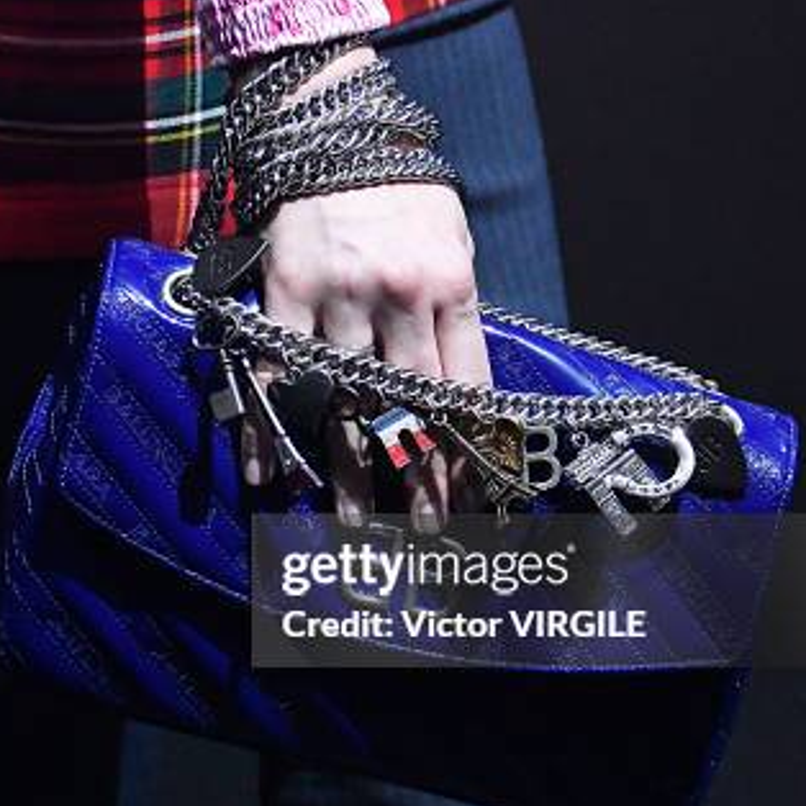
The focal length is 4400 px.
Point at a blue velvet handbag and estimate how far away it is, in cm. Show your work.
Position in the image: (183, 578)
Endpoints: (14, 463), (730, 709)
Size in the image = √((730 - 14)² + (709 - 463)²) = 757 px
Actual size ≈ 31.0 cm
Depth = focal length × actual size / size in the image = 4400 × 31.0 / 757 = 180.2 cm
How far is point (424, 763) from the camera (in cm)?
182.3
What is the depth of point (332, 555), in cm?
175.8
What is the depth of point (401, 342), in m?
1.694
